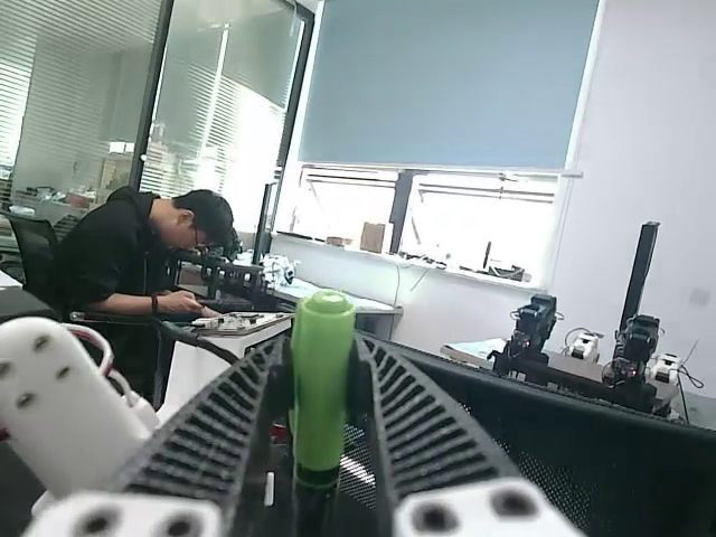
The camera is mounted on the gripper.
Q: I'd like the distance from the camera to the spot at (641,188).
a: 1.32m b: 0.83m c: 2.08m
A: c
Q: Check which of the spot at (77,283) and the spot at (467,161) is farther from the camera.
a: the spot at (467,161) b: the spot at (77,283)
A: a
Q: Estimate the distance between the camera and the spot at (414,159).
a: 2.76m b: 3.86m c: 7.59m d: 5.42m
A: a
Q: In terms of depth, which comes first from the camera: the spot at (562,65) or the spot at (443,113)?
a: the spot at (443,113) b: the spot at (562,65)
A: b
